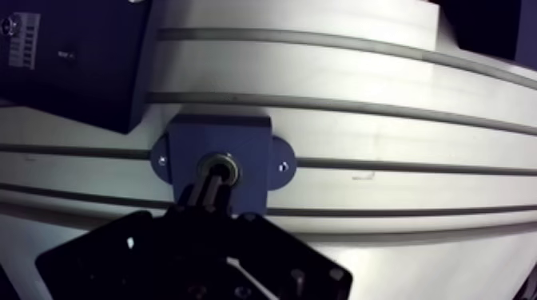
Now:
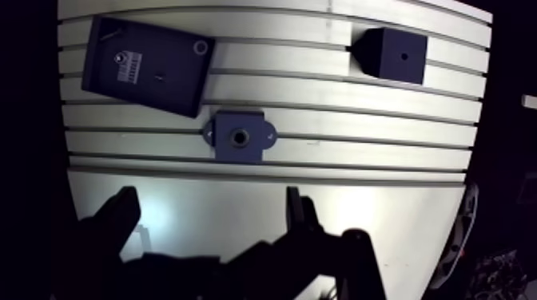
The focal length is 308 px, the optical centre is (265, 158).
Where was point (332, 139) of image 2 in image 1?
[395, 168]
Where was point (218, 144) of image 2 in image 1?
[176, 182]
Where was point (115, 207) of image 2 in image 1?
moved
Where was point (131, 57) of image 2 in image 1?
[25, 23]
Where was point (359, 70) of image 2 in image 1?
[453, 43]
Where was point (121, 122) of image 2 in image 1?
[24, 137]
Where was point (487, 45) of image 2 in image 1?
out of view
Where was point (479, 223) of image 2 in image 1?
hidden
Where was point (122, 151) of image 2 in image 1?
[34, 183]
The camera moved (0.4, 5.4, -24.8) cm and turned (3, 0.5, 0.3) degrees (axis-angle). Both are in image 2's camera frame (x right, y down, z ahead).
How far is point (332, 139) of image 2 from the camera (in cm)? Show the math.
Match in image 1: (395, 168)
Lens distortion: too large to triangulate
Depth ≈ 50.7 cm
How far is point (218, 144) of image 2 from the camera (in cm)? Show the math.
Match in image 1: (176, 182)
Lens distortion: small
Corrected for the turn = (176, 182) rotated by (-3, -0.5, -0.3) degrees = (173, 199)
Disparity in y = 199 - 144 = 55 px
Pixels from centre = 199 - 158 = 41 px
Depth = (focal length · move down - pixels from centre · move ahead) / disparity = (308 · 5.4 - 41 · (-24.8)) / 55 = (1663.2 - (-1016.8)) / 55 = 2680 / 55 = 48.7 cm
